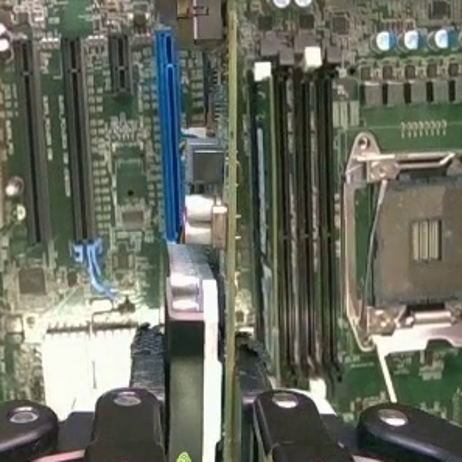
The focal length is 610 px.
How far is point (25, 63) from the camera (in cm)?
26.0
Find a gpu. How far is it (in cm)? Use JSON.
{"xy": [193, 319], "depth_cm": 13.1}
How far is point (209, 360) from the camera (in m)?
0.130
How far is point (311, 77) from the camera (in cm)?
26.3
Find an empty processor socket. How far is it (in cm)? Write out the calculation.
Position in the image: (427, 235)
Endpoints: (429, 179), (429, 304)
Size in pixels = 304 - 179 = 125 px
Actual size ≈ 5.9 cm
Depth = focal length × actual size / size in pixels = 610 × 5.9 / 125 = 28.8 cm
